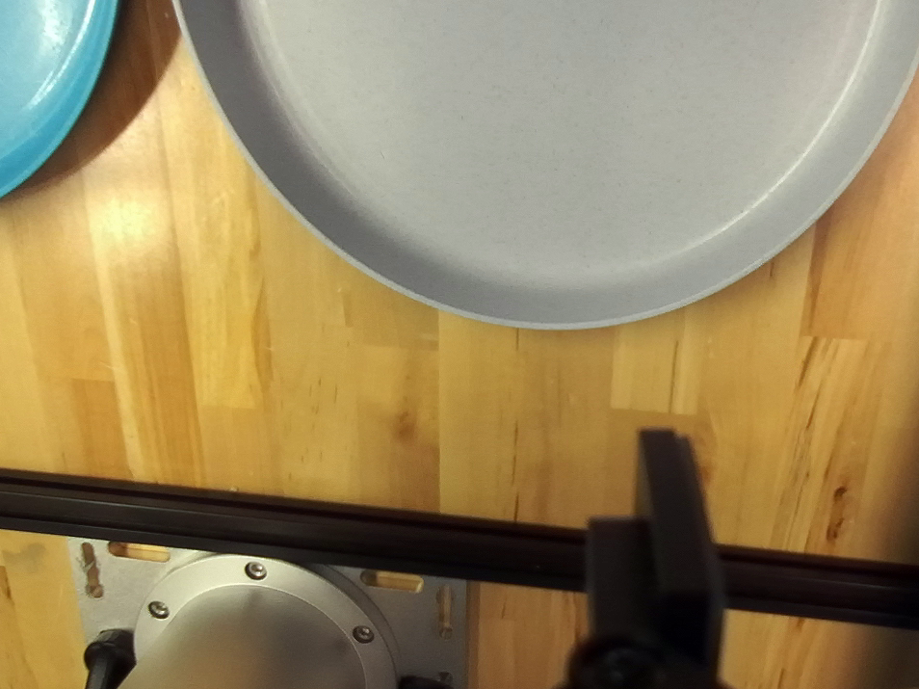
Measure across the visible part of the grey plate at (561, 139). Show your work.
Real size ≈ 21.5 cm
Edge pixels: (246, 149), (871, 149)
Apparent size = 871 - 246 = 625 px
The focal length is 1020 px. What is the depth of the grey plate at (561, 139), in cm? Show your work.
Distance = focal length * real size / apparent size = 1020 * 21.5 / 625 = 35.1 cm
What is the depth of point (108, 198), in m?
0.400
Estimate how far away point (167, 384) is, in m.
0.435
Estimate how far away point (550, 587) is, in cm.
44.0
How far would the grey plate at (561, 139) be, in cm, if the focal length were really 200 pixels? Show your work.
Distance = focal length * real size / apparent size = 200 * 21.5 / 625 = 6.9 cm
